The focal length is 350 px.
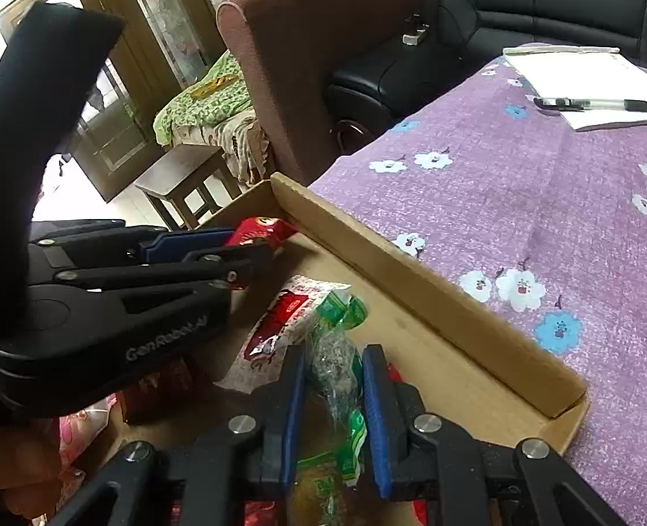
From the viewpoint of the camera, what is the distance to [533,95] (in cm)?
27.7

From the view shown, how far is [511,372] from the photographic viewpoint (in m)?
0.119

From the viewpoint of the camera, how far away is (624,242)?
151mm

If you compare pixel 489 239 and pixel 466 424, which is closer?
pixel 466 424

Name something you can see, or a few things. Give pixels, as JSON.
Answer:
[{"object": "clear green-trimmed snack bag", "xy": [333, 375]}]

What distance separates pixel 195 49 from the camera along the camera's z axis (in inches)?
98.35

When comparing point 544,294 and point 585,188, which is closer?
point 544,294

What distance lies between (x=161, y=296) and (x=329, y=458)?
3.42 inches

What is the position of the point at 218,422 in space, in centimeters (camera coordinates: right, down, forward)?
(-5.1, 7.7, 15.4)

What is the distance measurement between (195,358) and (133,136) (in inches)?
117.13

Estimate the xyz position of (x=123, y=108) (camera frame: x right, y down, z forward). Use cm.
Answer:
(-163.0, -124.4, 232.8)

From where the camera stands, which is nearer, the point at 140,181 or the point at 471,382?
the point at 471,382

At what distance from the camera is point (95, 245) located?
13.8cm

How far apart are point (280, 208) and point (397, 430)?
0.564 feet

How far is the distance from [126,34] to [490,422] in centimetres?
312.3

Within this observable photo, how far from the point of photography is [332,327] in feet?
0.413

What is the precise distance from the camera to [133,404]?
0.157 metres

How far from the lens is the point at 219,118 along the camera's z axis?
4.966 feet
